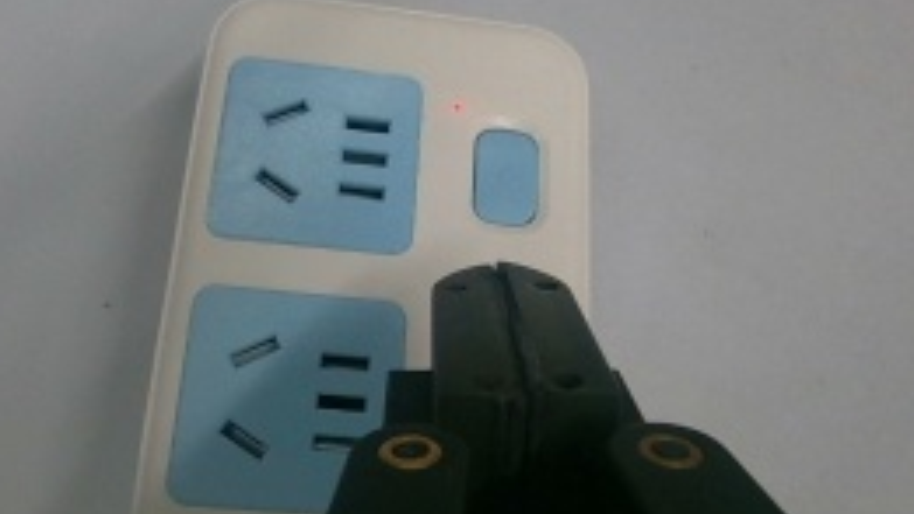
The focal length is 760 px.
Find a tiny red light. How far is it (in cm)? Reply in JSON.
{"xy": [460, 110], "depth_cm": 14.0}
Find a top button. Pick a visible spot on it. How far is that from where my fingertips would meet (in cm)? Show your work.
Where the fingertips would meet: pixel (488, 330), depth ≈ 11.4 cm
Top button: pixel (509, 176), depth ≈ 13.8 cm
Ahead = object depth − fingertip depth = 13.8 − 11.4 = 2.4 cm
Right of the fingertips ≈ 0.6 cm
Down from the fingertips ≈ -2.6 cm
Distance = √(ahead² + right² + down²) = √(2.4² + 0.6² + (-2.6)²) = 3.6 cm
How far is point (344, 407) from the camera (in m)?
0.123
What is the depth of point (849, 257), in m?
0.172
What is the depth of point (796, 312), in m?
0.167
